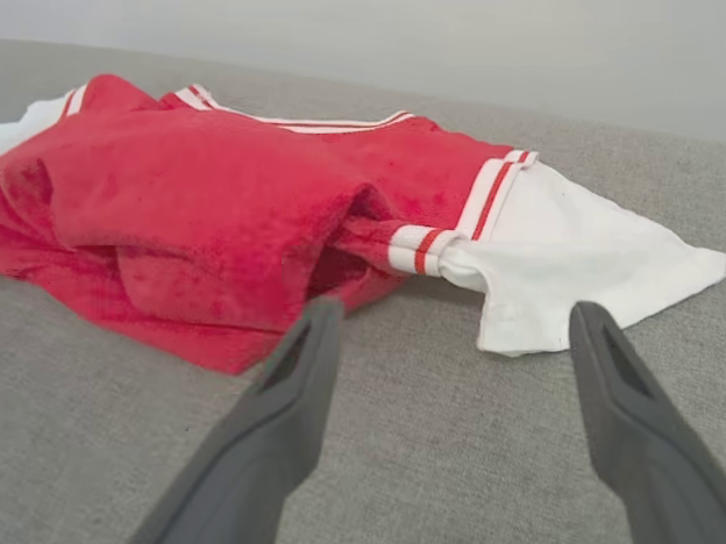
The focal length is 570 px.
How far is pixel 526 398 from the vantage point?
0.22 metres

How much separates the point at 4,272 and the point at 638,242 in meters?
0.31

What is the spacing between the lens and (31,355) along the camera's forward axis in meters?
0.28

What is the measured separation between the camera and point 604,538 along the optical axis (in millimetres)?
187

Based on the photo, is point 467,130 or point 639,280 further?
point 467,130

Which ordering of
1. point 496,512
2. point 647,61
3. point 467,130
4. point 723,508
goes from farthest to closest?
1. point 647,61
2. point 467,130
3. point 496,512
4. point 723,508

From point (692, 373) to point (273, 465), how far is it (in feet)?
0.65

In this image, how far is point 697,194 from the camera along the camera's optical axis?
0.30m

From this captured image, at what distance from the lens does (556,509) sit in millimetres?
196

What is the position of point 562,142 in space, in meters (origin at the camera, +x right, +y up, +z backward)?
(0.125, 0.081, -0.347)

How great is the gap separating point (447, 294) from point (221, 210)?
103mm

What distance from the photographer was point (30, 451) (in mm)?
251

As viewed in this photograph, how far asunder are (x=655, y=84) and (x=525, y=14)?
0.15 m

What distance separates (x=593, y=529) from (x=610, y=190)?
184mm

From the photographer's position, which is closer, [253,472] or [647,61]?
[253,472]

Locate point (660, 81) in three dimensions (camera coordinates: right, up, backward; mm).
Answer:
(296, 189, -532)

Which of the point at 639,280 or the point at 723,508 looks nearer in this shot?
the point at 723,508

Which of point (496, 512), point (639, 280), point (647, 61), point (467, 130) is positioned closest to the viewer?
point (496, 512)

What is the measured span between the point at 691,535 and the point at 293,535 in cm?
16.8

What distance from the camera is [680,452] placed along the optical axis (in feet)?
0.23

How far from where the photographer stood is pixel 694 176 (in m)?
0.31

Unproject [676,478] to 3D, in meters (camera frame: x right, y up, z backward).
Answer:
(0.038, -0.026, -0.069)

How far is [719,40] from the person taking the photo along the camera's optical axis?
48.1cm
